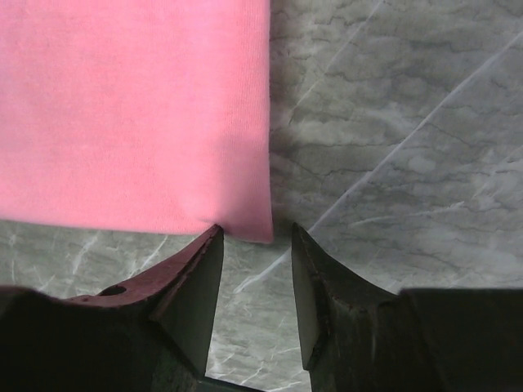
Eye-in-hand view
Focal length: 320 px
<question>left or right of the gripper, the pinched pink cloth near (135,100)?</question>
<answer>It's left for the pinched pink cloth near (135,100).</answer>
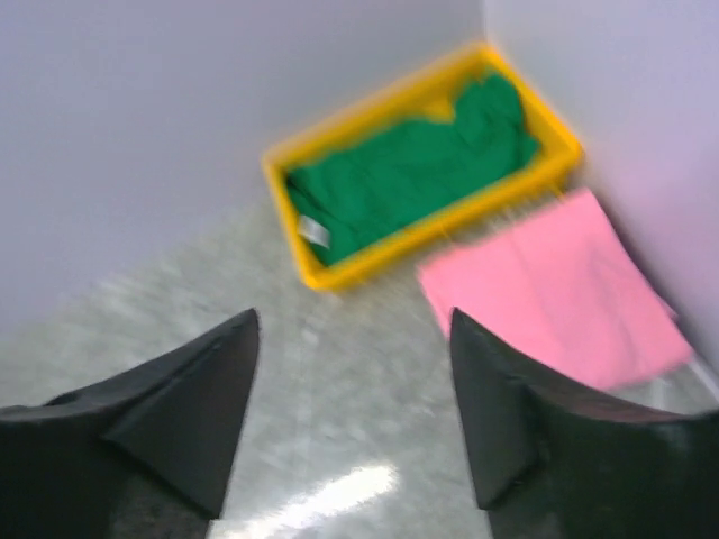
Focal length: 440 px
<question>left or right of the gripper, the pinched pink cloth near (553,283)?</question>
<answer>It's right for the pinched pink cloth near (553,283).</answer>
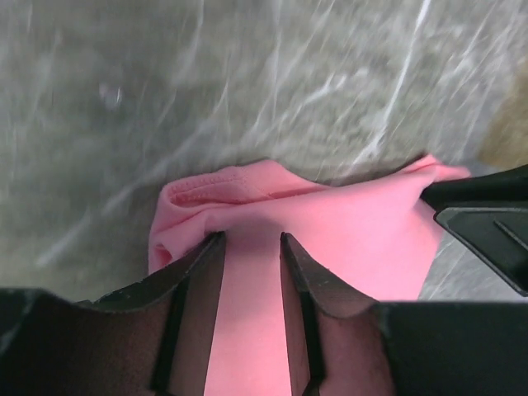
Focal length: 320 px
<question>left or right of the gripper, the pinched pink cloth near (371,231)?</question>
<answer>It's right for the pinched pink cloth near (371,231).</answer>
